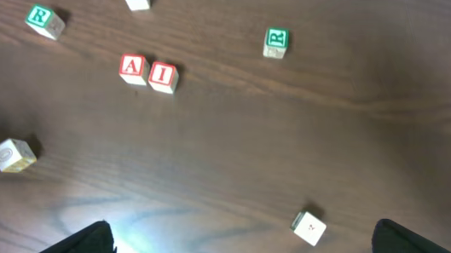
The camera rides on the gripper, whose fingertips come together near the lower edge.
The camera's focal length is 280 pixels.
Looking at the image, how far left or right of the fingertips is the cube at 13,155?
=> Left 0.285 m.
In the direction the gripper is pointing, how far off is the cube at 13,155?
=> 0.232 m.
